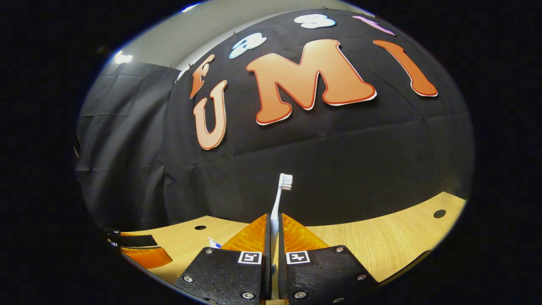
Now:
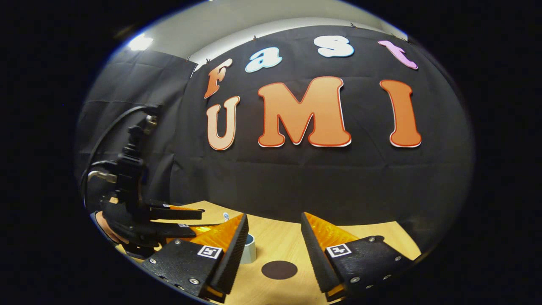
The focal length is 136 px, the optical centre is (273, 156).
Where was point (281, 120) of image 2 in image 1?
[281, 87]
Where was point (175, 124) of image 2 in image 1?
[162, 132]
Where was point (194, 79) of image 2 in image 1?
[178, 85]
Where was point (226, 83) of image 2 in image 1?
[211, 75]
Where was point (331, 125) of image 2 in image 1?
[345, 78]
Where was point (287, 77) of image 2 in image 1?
[276, 49]
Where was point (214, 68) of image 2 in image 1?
[197, 68]
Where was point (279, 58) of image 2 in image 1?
[263, 38]
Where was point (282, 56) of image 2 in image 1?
[266, 37]
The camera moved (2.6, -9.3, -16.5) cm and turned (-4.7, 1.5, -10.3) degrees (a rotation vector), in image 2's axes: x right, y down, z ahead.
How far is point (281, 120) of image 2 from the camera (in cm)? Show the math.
Same point in image 1: (281, 87)
Lens distortion: too large to triangulate
Estimated depth ≈ 49.8 cm
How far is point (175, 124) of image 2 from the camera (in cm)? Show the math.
Same point in image 1: (162, 132)
Lens distortion: too large to triangulate
Estimated depth ≈ 77.5 cm
